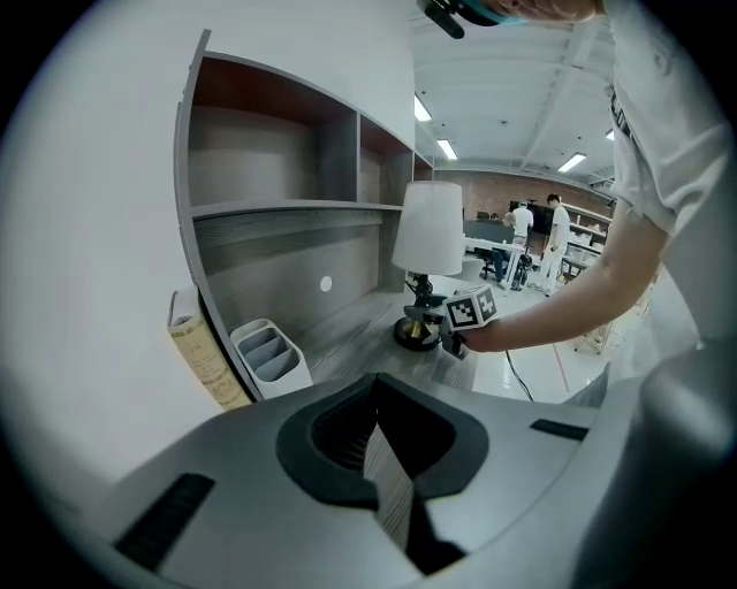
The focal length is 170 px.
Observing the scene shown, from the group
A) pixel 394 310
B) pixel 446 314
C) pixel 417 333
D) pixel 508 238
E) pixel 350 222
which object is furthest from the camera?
pixel 508 238

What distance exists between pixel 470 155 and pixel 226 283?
20.132 ft

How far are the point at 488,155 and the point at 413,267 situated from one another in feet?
19.170

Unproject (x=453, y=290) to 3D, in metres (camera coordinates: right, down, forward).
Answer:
(0.388, -0.011, 0.775)

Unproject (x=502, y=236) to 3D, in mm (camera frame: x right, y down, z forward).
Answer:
(1964, -845, 2164)

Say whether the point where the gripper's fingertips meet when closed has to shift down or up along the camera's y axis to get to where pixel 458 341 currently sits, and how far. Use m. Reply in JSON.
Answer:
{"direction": "down", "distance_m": 0.053}

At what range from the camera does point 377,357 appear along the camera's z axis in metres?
0.415

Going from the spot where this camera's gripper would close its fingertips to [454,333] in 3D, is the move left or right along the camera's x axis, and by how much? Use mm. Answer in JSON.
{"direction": "right", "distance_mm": 165}

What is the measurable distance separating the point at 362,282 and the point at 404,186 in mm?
400

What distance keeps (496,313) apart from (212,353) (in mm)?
465

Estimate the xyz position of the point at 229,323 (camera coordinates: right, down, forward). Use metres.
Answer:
(-0.298, 0.066, 0.306)

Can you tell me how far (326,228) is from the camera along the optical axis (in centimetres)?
46.4

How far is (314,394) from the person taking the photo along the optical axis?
0.080 metres

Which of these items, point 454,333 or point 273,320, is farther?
point 273,320

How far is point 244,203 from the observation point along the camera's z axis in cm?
18.4

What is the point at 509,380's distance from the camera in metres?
1.100

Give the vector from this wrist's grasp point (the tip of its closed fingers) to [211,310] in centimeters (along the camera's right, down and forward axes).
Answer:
(-21.7, -3.1, 7.0)

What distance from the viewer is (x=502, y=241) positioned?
85.98 inches

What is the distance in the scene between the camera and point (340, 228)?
51.0cm

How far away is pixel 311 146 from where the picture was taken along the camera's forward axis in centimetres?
35.0

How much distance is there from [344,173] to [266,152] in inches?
6.98

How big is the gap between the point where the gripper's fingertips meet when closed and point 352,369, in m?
0.298

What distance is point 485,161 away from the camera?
12.651 ft

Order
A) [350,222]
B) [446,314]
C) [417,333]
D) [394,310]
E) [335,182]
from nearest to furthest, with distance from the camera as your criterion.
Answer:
[446,314]
[335,182]
[417,333]
[350,222]
[394,310]

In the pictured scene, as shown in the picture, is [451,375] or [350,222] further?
[350,222]

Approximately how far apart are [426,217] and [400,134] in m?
0.691

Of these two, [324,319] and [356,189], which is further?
[324,319]
